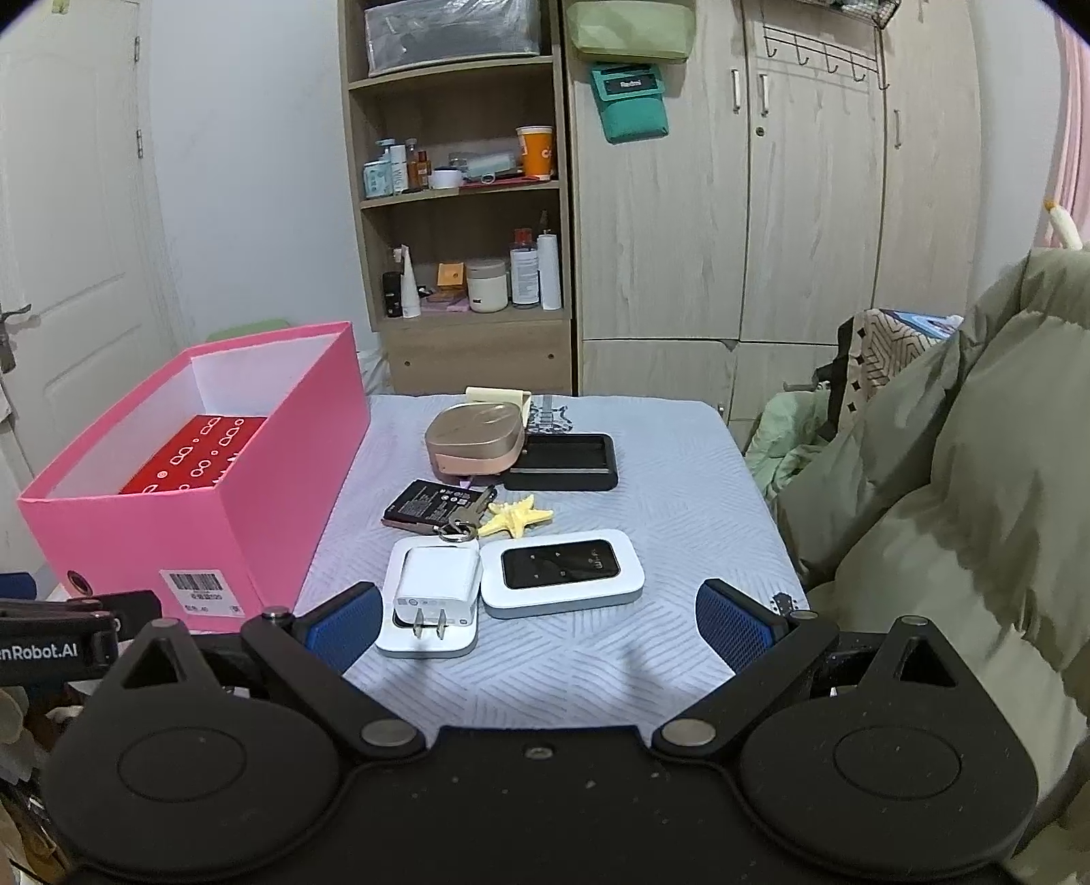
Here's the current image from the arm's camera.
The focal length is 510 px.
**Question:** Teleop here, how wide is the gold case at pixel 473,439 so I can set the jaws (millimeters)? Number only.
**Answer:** 74

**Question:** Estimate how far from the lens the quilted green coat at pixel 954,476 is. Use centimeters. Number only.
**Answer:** 29.8

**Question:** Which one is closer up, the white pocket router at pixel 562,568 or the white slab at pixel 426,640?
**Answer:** white slab

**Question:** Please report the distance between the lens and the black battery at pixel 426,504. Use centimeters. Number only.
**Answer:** 36.5

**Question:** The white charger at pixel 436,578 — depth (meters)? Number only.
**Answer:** 0.263

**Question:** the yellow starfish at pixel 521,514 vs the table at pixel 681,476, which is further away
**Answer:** table

